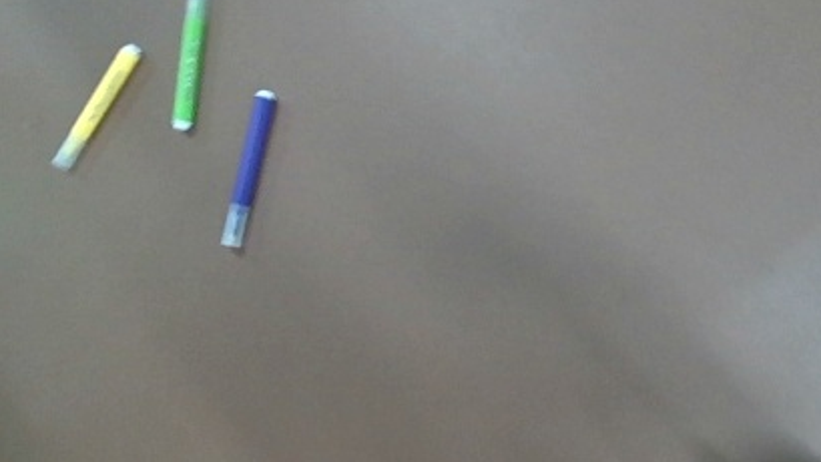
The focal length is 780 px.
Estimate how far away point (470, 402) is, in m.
0.562
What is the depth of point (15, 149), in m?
0.755
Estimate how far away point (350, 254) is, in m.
0.610
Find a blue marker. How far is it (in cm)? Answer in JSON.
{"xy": [263, 101], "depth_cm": 64.2}
